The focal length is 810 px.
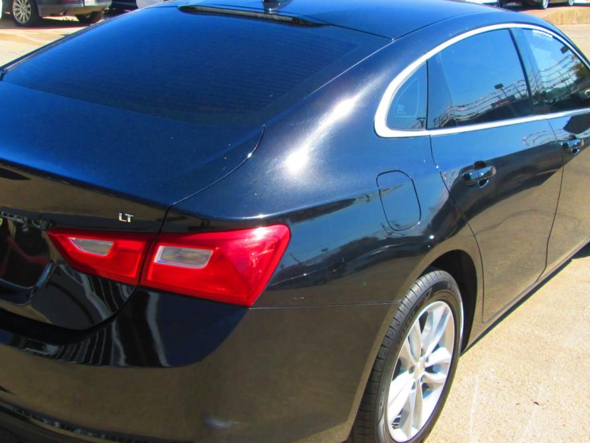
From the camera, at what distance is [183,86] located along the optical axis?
291 centimetres

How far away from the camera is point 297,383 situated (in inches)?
95.7

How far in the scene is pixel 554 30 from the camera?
14.3ft

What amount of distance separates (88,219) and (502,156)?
187 cm

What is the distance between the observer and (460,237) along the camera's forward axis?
120 inches

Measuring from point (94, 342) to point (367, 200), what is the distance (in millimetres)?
961

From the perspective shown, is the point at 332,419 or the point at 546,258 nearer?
the point at 332,419

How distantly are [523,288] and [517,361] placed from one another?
0.36 metres

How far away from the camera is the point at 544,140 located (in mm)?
3812

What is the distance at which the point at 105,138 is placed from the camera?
8.42 feet

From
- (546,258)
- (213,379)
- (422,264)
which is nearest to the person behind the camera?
(213,379)

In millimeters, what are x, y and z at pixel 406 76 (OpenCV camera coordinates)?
(422, -548, 3037)

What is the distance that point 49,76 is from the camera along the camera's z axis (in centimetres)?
314

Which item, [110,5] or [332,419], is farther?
[110,5]

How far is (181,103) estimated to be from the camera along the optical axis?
2.80 metres

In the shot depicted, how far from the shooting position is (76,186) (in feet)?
7.63

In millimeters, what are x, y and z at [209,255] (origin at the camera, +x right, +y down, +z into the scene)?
(-233, 94, 2222)

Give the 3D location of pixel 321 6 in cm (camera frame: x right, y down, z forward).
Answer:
(12, -95, 357)

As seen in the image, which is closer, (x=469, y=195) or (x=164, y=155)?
(x=164, y=155)

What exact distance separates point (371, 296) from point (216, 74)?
3.32 feet

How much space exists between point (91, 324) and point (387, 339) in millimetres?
986

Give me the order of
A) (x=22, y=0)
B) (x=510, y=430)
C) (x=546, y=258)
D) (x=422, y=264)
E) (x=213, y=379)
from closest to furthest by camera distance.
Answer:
(x=213, y=379), (x=422, y=264), (x=510, y=430), (x=546, y=258), (x=22, y=0)

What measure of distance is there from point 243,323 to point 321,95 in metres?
0.91
